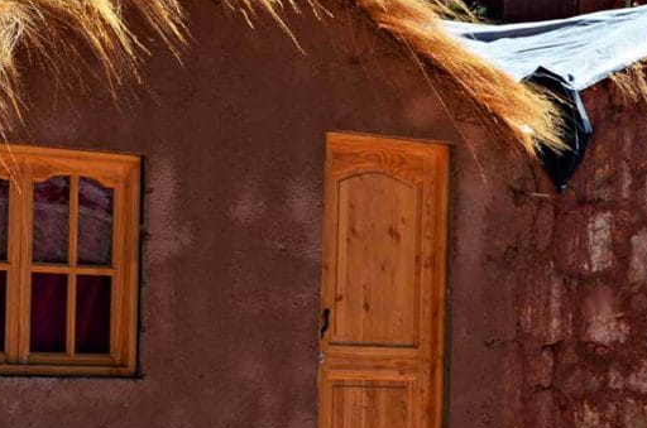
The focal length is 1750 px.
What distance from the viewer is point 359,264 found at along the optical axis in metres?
8.12

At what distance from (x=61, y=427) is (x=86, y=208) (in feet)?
3.03

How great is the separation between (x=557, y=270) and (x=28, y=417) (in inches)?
116

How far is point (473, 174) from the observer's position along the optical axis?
27.6 ft

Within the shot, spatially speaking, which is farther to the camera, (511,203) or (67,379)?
(511,203)

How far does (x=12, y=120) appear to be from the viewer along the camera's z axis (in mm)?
7038

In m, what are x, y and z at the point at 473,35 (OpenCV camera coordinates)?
(0.82, -0.98, 9.64)

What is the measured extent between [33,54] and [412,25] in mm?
1836

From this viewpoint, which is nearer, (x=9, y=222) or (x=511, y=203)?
(x=9, y=222)

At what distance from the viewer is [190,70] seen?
7504mm

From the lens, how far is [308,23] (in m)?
7.87

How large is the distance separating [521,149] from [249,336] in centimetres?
175

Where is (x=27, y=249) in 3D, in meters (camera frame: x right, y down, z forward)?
(-1.23, 0.15, 7.21)

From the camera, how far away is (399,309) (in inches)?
325

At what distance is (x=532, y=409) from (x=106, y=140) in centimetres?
266

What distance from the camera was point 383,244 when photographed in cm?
820

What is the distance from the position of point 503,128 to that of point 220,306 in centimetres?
176

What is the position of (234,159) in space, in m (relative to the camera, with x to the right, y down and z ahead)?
(-0.39, -0.24, 7.60)

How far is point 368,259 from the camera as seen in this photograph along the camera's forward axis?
8.16 meters

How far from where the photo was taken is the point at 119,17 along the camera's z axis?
7310mm
